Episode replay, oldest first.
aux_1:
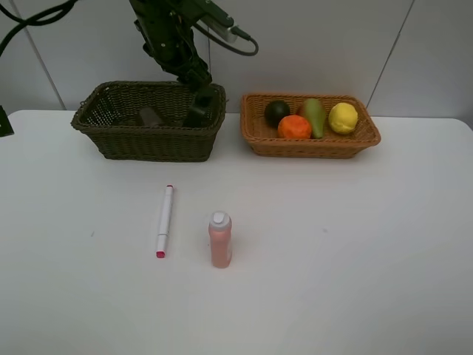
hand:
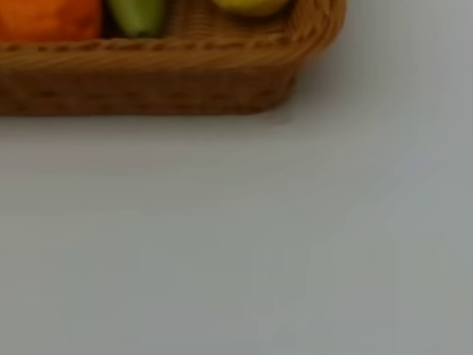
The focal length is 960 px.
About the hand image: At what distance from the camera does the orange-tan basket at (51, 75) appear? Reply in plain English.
515mm or so.
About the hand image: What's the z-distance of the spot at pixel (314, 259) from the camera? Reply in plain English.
The spot at pixel (314, 259) sits about 479mm away.
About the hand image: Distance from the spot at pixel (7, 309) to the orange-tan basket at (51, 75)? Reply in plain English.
That's roughly 128mm.
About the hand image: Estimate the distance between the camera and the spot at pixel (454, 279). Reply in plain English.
Estimated at 466mm.
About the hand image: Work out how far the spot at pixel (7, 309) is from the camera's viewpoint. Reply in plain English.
Estimated at 468mm.
